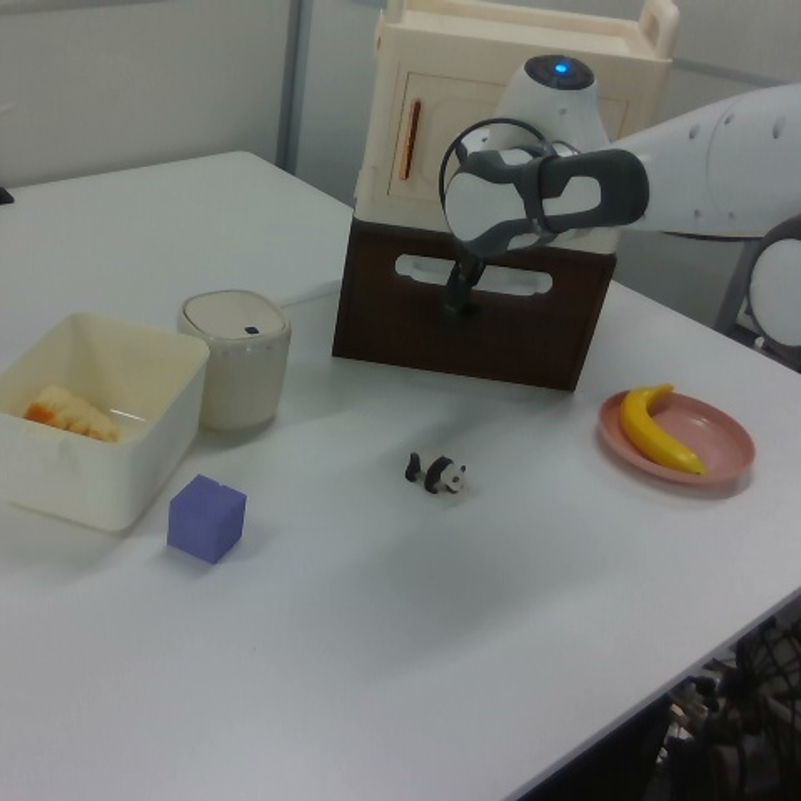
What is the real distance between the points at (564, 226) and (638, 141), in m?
0.093
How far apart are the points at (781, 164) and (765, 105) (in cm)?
5.3
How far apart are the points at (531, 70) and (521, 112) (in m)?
0.040
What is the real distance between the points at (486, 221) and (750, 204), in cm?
26.3
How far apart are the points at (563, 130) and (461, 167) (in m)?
0.106
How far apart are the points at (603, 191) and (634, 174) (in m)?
0.029
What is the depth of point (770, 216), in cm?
72.3
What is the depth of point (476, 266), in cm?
118.1
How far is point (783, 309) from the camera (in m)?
0.632
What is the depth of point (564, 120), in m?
0.977
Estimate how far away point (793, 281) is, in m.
0.622
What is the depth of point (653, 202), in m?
0.794
